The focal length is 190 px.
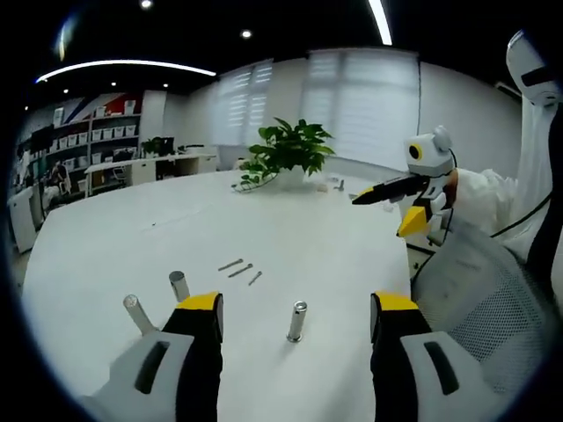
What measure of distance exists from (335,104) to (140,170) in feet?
10.042

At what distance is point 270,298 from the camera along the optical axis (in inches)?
9.94

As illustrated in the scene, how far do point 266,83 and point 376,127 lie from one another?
2.155 meters

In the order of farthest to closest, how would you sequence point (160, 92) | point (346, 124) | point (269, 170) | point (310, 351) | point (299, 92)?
point (160, 92)
point (299, 92)
point (346, 124)
point (269, 170)
point (310, 351)

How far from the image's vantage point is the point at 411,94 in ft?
5.570

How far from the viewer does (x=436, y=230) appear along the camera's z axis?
1.374 m

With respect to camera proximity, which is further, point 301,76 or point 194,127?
point 194,127

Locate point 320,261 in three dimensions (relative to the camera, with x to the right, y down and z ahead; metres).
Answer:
(0.056, 0.094, 0.363)

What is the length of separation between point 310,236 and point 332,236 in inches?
2.28

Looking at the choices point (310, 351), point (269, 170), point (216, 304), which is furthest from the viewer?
point (269, 170)

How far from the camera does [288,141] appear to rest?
0.814m

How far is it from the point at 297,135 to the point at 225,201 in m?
0.490

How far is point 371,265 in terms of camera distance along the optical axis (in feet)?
1.194

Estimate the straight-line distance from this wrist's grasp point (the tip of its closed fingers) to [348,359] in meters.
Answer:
0.135

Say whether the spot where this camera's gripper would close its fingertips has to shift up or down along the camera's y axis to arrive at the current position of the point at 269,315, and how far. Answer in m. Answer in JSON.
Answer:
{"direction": "down", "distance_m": 0.076}

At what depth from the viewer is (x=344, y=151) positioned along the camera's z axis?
240.1 centimetres

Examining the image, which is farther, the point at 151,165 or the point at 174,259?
the point at 151,165

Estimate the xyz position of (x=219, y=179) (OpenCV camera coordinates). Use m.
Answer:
(-0.422, -0.202, 1.002)

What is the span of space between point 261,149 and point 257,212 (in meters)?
0.397

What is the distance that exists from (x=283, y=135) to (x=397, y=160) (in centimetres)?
185.0

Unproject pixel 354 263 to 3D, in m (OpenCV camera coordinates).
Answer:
(0.130, 0.102, 0.366)

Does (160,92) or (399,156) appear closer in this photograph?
(399,156)

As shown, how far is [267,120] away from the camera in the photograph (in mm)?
2938

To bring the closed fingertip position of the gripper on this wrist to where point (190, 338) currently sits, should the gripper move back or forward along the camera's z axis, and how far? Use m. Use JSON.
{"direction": "back", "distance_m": 0.059}

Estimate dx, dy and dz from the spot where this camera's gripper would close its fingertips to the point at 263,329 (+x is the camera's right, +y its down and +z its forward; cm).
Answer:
(-4.0, 8.4, 8.2)

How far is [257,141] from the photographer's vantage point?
10.323ft

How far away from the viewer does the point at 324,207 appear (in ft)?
2.333
